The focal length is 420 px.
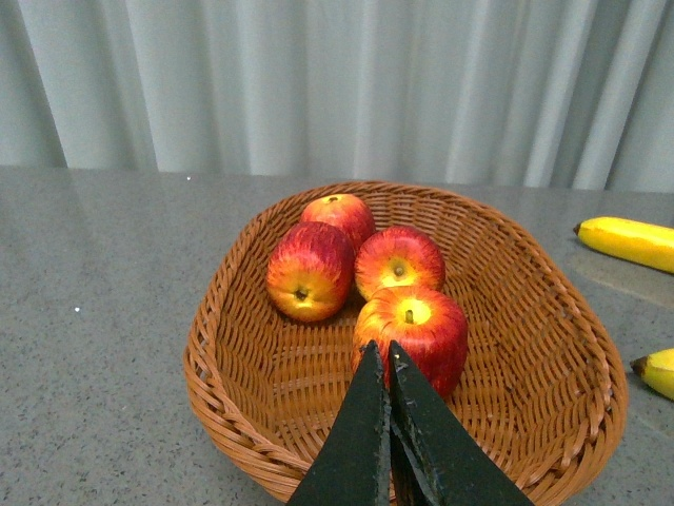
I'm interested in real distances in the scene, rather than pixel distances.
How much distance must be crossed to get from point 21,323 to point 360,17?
0.50 meters

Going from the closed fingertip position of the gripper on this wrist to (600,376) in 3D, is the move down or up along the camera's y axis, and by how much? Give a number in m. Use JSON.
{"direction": "down", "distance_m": 0.036}

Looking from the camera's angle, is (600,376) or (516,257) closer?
(600,376)

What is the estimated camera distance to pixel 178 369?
29.7cm

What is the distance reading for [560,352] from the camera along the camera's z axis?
248 millimetres

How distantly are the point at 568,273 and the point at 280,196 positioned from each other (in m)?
0.36

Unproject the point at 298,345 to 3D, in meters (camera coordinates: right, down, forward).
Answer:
(-0.028, 0.063, 0.308)

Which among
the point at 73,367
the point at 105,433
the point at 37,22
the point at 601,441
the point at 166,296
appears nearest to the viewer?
the point at 601,441

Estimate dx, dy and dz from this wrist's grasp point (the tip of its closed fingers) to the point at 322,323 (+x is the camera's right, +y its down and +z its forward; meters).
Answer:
(-0.019, 0.028, 0.226)

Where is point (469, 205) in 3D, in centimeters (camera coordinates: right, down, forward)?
(12.3, -5.0, 39.0)

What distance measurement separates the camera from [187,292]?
37.7 centimetres

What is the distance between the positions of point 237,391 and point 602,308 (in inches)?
12.76

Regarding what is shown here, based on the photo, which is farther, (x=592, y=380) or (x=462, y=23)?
(x=462, y=23)

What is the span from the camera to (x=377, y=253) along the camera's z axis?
302 mm

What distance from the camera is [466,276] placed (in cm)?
37.9

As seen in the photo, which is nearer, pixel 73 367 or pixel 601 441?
pixel 601 441

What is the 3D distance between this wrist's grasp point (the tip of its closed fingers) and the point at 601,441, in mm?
135

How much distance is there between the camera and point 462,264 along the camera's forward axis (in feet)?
1.27

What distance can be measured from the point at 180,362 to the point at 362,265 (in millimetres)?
149

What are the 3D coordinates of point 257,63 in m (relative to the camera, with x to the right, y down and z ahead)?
(-0.108, -0.268, 0.574)

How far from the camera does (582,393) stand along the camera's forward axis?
0.708 feet

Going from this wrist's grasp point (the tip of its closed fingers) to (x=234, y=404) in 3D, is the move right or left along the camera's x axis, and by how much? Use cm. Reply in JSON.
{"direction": "left", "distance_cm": 5.4}

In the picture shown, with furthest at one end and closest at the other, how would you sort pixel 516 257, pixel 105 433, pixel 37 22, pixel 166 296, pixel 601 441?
pixel 37 22, pixel 166 296, pixel 516 257, pixel 105 433, pixel 601 441

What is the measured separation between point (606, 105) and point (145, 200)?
25.14 inches

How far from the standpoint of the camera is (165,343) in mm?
319

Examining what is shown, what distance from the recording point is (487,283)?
35.1 cm

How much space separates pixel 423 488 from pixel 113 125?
740mm
